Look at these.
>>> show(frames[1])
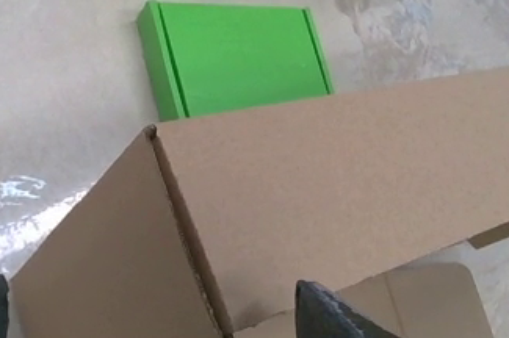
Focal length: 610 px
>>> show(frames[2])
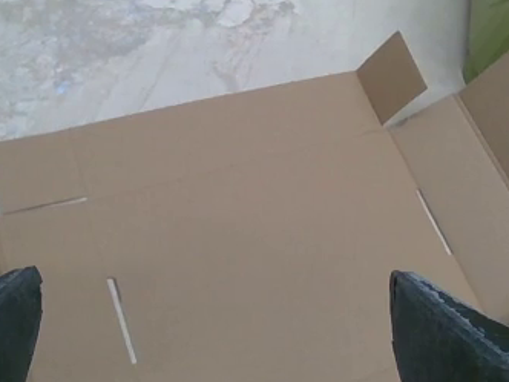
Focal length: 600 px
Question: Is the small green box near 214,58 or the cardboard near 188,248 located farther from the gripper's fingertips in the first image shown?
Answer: small green box

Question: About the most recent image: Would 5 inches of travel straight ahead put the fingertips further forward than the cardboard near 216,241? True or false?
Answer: False

